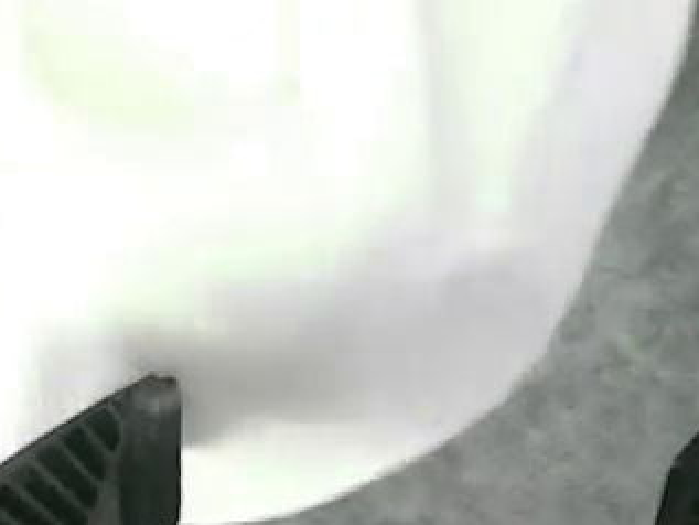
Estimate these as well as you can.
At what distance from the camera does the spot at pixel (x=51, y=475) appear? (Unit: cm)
Estimated at 10.7 centimeters.
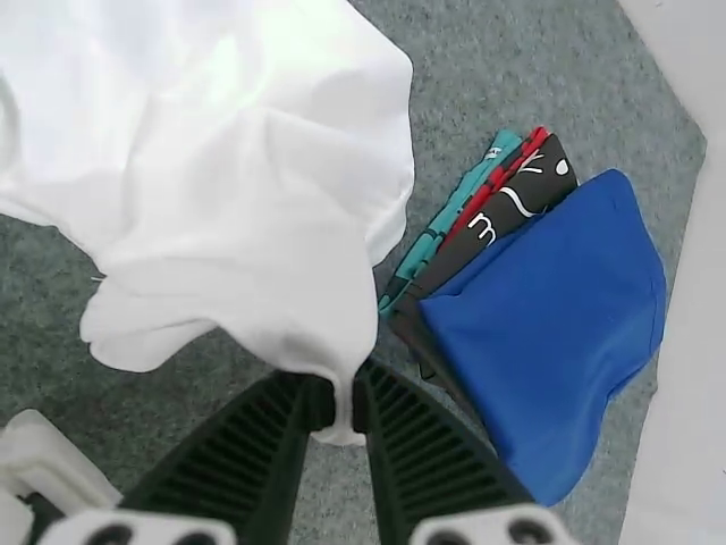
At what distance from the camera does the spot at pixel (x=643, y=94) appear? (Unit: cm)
Estimated at 51.1 centimeters.
